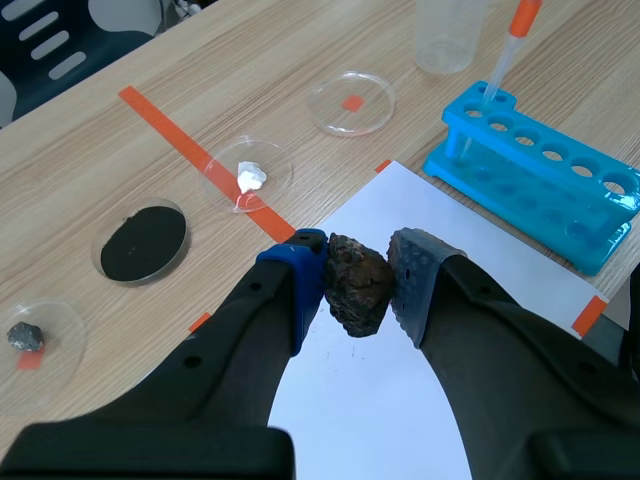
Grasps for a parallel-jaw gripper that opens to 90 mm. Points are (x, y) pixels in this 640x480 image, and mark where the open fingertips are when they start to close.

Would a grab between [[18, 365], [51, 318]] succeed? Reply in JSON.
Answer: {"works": true}

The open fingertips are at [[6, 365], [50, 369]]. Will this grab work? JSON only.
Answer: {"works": false, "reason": "misses"}

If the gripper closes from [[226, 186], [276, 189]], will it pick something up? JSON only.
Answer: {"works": true}

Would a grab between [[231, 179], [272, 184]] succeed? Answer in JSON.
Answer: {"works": true}

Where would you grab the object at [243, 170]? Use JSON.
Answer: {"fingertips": [[230, 182], [277, 178]]}

